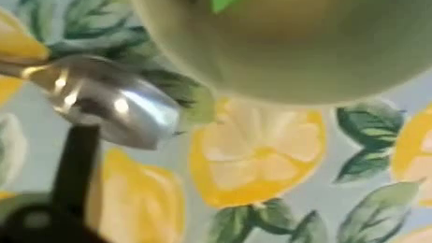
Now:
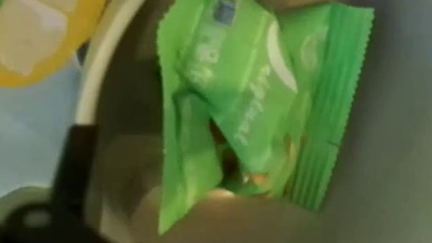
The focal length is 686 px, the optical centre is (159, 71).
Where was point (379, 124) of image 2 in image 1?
out of view
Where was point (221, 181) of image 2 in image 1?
out of view
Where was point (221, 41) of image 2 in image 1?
out of view
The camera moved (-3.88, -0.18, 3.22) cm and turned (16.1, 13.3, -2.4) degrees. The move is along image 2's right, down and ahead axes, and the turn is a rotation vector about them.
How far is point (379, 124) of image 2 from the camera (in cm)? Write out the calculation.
In image 1: out of view, so can't triangulate
Estimated depth ≈ 25.5 cm
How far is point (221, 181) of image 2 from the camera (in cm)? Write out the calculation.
In image 1: out of view, so can't triangulate
Estimated depth ≈ 23.9 cm
